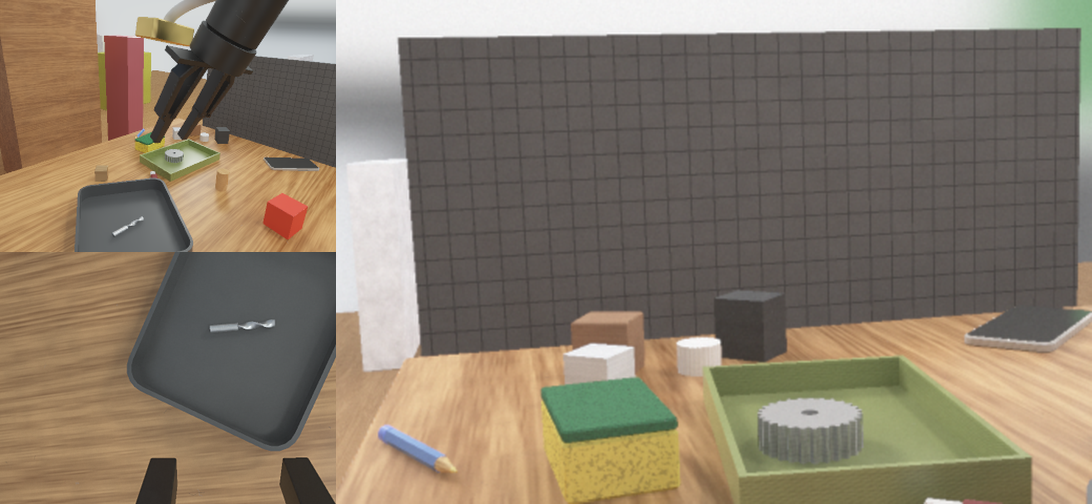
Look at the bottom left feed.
<question>How far off is the surface at column 139, row 262 from whoever took this picture? I need it in millimeters. Just the number.</question>
<answer>371</answer>
<question>what's the real distance the surface at column 267, row 337 to the tray at column 243, row 283
I need it in millimeters. Just the number.</question>
<answer>64</answer>
<question>how far is the surface at column 215, row 491 from the surface at column 313, row 311 in real life
I need it in millimeters. Just the number.</question>
<answer>219</answer>
